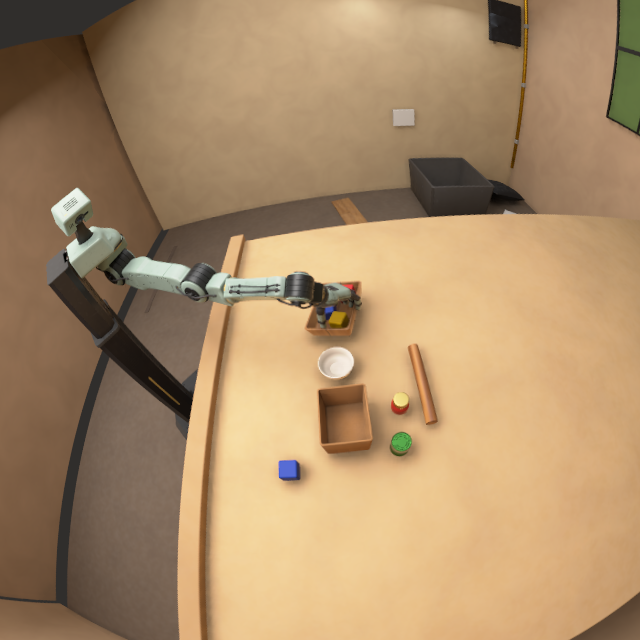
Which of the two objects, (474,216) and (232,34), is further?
(232,34)

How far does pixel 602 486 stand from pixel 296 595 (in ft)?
3.043

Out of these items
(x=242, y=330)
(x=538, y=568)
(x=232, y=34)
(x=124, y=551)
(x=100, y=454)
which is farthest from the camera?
(x=232, y=34)

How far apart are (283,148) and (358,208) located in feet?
3.692

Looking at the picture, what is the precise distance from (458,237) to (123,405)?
260.9 cm

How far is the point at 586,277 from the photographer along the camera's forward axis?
1.016 m

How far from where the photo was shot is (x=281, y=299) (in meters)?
0.792

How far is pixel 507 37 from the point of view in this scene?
5.857 feet

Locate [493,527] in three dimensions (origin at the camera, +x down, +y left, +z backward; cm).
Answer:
(53.7, -44.9, -55.6)

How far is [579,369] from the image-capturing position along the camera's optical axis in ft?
2.527

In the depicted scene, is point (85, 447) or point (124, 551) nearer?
point (124, 551)

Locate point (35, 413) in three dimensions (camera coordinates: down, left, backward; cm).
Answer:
(71.9, 218.8, -149.0)

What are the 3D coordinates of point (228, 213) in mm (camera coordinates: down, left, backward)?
(-1403, 1206, -3668)

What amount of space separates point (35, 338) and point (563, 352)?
126.90 inches

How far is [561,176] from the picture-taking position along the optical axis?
2260 millimetres

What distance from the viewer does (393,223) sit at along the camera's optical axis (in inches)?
55.21

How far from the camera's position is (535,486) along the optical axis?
0.591 m

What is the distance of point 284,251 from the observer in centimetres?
136.7

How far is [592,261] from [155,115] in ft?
13.470

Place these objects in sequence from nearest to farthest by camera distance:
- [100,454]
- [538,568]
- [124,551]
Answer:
[538,568]
[124,551]
[100,454]

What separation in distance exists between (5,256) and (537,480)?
3185mm

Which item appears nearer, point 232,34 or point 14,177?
point 14,177

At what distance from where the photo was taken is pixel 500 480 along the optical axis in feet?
2.073
